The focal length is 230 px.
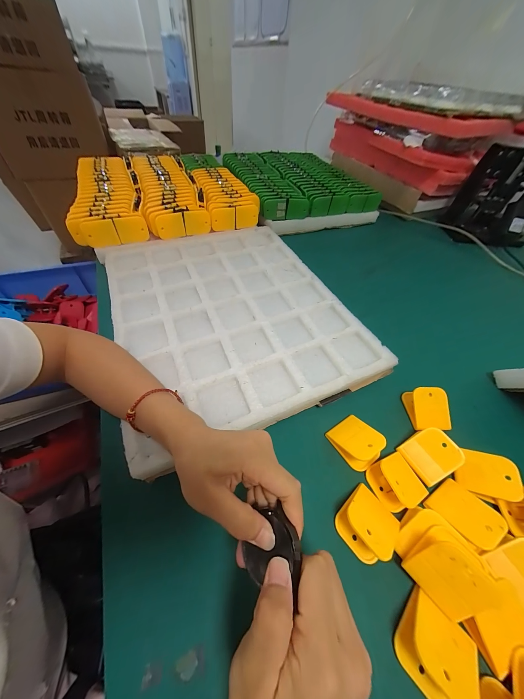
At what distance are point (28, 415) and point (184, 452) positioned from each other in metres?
0.39

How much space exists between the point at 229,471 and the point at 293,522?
0.06 m

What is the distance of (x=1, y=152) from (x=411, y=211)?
1859 millimetres

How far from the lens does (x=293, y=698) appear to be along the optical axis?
0.11 meters

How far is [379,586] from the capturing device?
0.21m

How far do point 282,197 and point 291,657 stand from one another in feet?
2.33

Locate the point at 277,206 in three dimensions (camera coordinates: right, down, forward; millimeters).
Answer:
(38, -354, 571)

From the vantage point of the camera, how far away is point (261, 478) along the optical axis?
16.3cm

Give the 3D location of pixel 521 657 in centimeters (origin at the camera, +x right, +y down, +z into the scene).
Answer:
(20.5, 24.4, 18.2)

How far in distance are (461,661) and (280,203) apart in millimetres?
722

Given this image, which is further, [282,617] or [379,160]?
[379,160]

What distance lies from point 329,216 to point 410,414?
0.55 metres

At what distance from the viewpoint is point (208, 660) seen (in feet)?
0.58

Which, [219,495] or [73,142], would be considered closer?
[219,495]

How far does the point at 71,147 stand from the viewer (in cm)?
118.1

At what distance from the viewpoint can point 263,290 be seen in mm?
412

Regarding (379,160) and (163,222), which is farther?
(379,160)

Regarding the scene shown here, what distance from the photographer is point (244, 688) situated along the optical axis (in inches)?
4.63

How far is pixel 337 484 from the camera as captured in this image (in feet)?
0.85

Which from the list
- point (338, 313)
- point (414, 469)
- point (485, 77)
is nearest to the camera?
point (414, 469)

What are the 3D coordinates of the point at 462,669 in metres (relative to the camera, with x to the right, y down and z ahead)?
(0.149, 0.237, 0.171)

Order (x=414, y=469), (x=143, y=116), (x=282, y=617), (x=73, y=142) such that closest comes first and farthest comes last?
1. (x=282, y=617)
2. (x=414, y=469)
3. (x=73, y=142)
4. (x=143, y=116)

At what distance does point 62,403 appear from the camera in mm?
401
